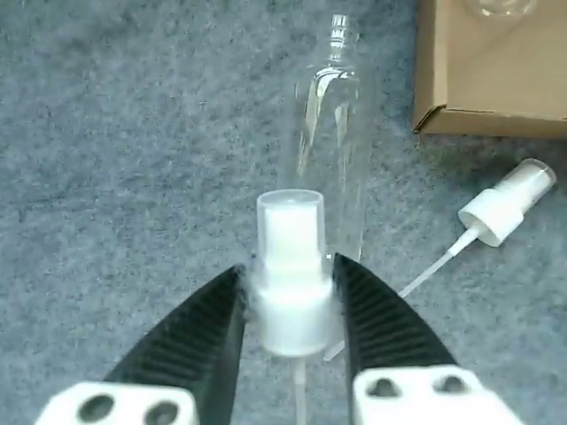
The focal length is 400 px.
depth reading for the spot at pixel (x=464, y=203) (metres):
0.200
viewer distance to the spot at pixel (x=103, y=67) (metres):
0.222
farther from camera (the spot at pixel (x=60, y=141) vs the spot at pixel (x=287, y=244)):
spot at pixel (x=60, y=141)
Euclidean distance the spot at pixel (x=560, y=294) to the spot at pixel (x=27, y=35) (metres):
0.315
